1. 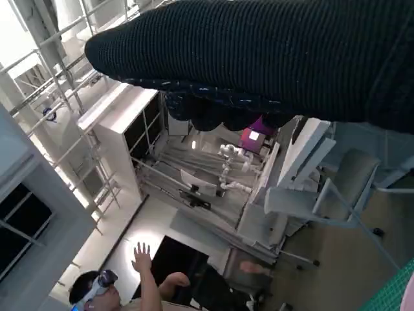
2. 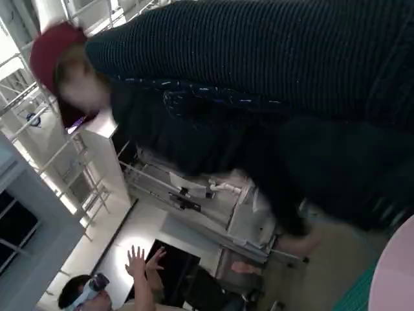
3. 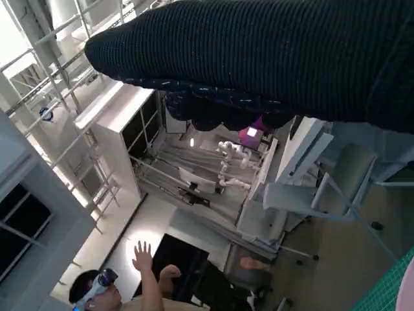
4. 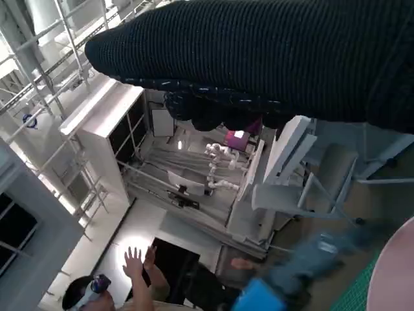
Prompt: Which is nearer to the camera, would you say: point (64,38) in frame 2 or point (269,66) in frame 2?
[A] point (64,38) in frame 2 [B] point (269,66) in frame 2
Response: B

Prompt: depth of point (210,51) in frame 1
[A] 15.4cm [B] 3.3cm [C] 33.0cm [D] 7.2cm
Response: D

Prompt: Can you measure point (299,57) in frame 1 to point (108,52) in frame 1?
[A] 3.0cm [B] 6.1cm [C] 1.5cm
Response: B

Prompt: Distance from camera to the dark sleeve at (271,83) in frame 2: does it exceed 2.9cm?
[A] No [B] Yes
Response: B

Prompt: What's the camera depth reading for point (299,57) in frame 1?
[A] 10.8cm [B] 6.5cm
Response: B

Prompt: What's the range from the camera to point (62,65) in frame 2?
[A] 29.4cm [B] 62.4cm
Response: B

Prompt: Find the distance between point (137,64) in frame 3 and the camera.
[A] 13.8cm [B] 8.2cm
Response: B

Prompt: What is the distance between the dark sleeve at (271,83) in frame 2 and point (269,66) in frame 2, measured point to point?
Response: 0.4cm.

